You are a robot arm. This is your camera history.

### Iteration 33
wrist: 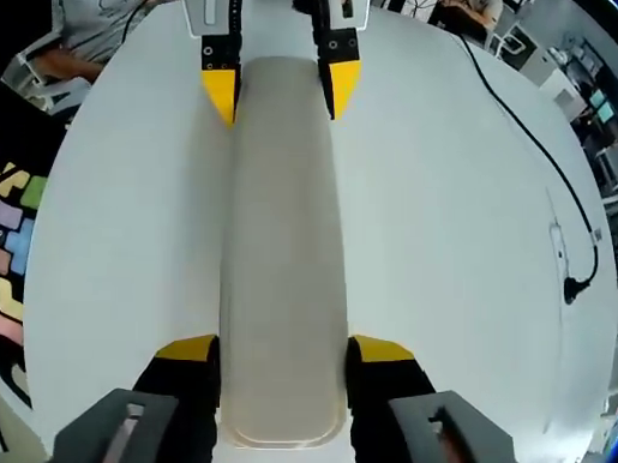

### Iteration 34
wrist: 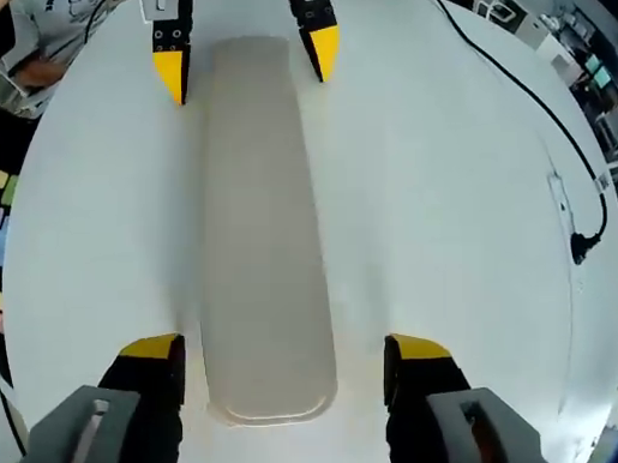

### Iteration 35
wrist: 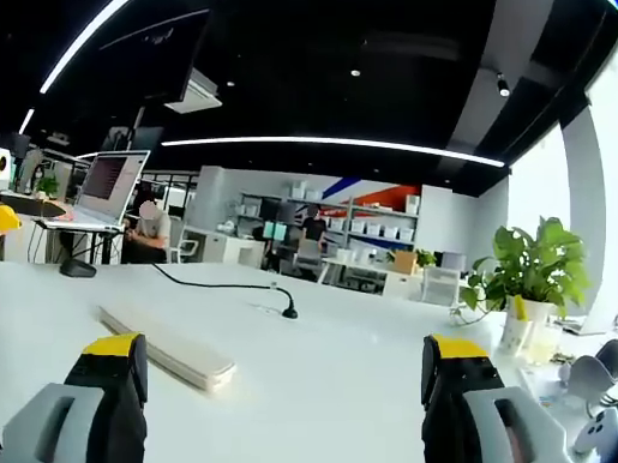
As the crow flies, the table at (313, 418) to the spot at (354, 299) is 72.2 centimetres.
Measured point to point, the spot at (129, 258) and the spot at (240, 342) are 219.8 centimetres apart.
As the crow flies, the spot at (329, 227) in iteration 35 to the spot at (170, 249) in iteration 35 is 343.1 centimetres.
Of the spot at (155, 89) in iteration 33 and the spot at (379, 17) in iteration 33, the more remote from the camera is the spot at (379, 17) in iteration 33.
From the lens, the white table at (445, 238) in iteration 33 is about 17.9 centimetres away.
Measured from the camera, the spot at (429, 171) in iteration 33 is 19.8 centimetres away.
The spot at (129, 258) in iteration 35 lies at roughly 193.9 centimetres from the camera.
